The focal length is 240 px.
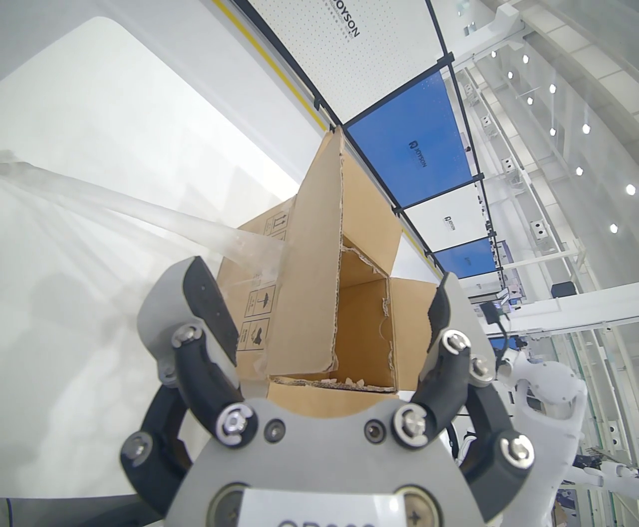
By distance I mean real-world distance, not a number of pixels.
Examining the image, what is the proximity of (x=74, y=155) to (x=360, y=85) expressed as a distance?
2.323 meters

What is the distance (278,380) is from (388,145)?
272.7 centimetres

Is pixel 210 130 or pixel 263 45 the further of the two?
pixel 263 45

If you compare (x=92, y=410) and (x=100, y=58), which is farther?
(x=100, y=58)

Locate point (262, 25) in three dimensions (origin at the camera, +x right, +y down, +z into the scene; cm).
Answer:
(-48.5, -179.5, 168.6)

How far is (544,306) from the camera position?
5569 millimetres

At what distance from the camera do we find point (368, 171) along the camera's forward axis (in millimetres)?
2797

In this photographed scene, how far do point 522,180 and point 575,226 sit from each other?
168.6 centimetres

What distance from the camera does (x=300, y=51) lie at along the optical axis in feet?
5.978

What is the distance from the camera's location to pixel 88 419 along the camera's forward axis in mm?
223

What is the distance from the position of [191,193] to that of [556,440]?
76.1 centimetres

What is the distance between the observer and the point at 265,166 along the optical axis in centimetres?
53.9

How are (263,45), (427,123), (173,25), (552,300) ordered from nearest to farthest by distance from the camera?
(173,25), (263,45), (427,123), (552,300)

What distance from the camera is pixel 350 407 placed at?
30.4 cm

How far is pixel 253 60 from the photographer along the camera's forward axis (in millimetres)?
1642

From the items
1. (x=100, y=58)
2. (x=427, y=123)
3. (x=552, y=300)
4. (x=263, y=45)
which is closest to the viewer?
(x=100, y=58)

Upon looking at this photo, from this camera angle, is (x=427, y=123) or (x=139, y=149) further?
(x=427, y=123)

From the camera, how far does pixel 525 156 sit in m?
5.976

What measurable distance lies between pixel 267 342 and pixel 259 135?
1668 millimetres

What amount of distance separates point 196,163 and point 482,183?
10.700ft

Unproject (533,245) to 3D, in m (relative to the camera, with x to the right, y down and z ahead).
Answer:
(5.297, -0.469, 5.878)

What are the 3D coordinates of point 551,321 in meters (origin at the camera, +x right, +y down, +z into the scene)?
(5.375, 1.377, 5.380)

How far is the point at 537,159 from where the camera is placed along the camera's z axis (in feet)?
19.314
